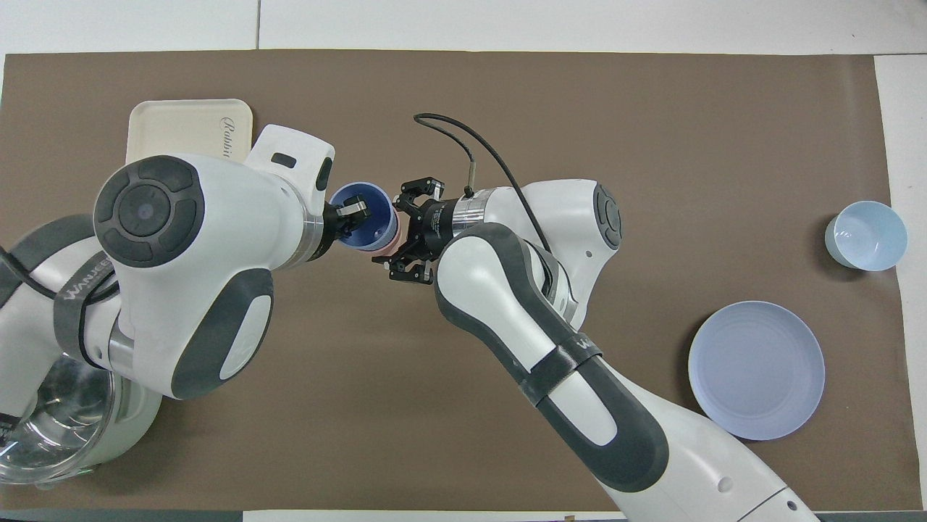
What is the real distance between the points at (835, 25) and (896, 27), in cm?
10.8
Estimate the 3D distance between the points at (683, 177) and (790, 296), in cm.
27.0
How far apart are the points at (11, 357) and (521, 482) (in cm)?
69.1
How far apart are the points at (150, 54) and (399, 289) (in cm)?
63.6
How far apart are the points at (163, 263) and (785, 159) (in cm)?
96.8
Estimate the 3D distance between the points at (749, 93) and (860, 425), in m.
0.59
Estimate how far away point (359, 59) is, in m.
0.89
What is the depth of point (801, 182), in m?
0.88
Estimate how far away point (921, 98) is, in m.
0.89
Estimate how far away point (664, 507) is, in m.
0.34
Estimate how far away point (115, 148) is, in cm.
88.2
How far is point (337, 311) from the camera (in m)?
0.85
